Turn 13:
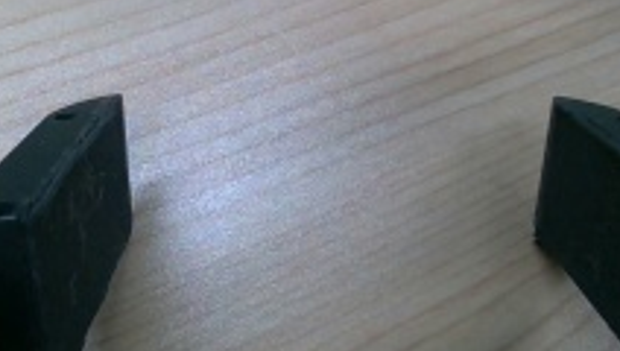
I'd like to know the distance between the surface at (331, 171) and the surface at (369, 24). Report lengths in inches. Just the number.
1.3
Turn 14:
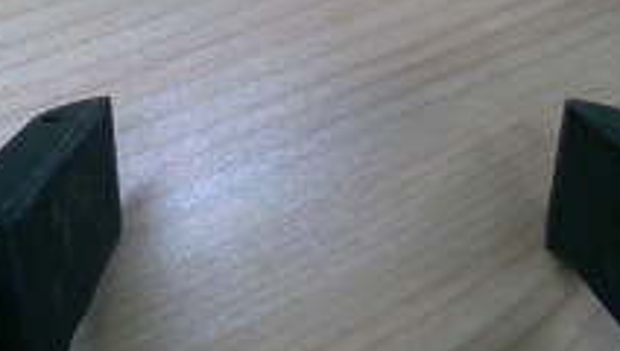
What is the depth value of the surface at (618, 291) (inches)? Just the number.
3.2
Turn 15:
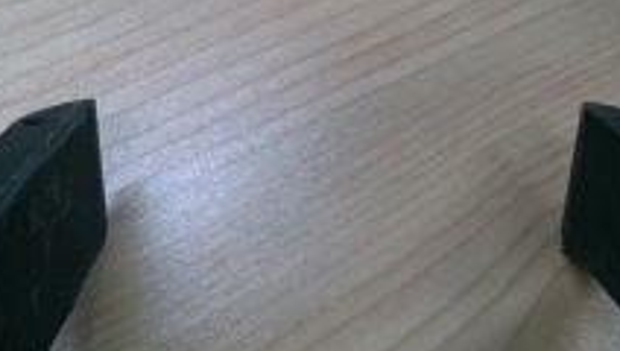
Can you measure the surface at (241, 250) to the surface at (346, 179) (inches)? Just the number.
0.8
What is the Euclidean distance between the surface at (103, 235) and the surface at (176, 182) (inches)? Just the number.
0.6
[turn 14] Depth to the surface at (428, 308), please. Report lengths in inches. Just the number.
4.0
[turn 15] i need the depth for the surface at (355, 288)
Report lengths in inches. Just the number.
4.0
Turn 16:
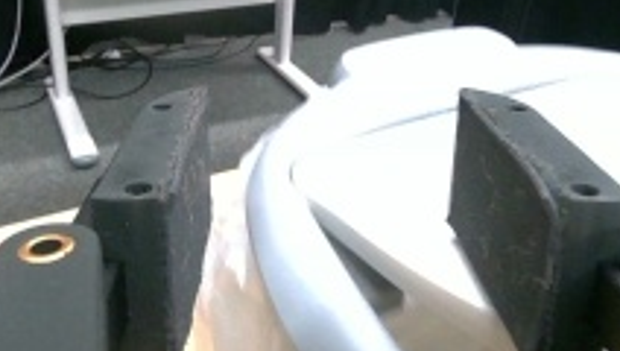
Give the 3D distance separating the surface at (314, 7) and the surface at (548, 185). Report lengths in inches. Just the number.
93.1
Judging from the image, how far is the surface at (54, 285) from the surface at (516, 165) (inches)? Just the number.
2.3
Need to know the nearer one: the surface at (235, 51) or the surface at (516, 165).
surface at (516, 165)
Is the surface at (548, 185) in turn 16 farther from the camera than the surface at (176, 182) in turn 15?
no
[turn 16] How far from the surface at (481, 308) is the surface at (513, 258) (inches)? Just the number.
0.5
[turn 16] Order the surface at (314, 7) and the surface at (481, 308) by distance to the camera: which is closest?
surface at (481, 308)
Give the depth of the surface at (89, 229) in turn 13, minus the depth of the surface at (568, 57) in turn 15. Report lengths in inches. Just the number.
-1.8
